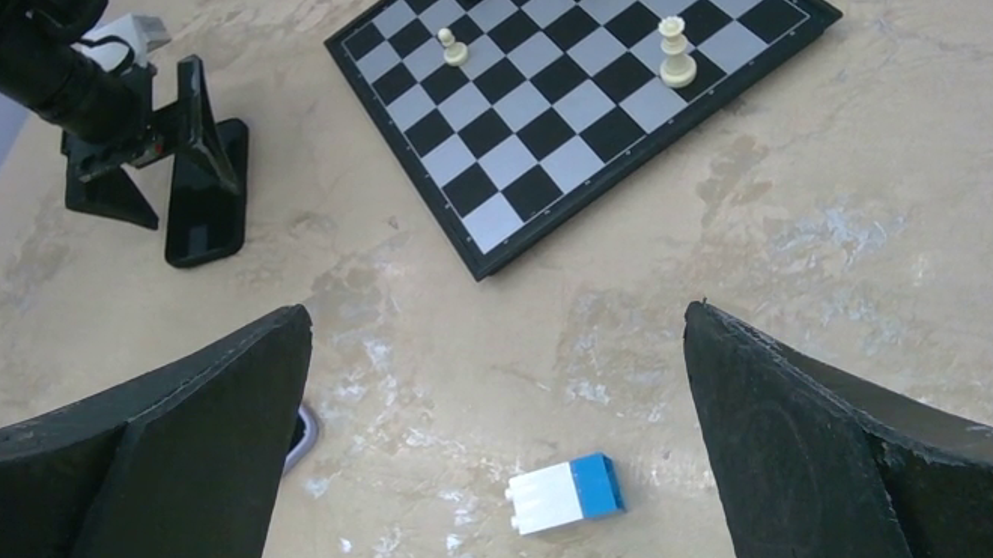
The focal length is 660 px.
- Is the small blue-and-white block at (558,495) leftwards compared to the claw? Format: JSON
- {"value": false}
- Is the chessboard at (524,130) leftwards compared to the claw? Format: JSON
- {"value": false}
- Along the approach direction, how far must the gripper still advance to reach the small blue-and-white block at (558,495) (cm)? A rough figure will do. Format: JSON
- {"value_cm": 6}
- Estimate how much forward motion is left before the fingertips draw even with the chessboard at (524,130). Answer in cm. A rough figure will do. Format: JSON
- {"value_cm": 32}
